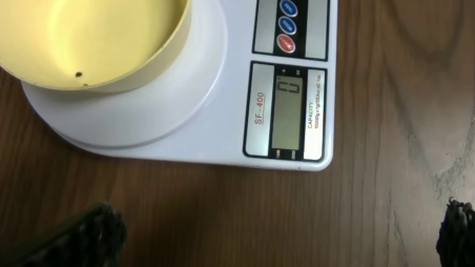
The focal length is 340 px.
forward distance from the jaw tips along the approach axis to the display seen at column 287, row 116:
14 centimeters
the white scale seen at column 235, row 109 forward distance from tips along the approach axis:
14 centimeters
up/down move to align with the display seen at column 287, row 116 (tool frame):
down: 4 centimeters
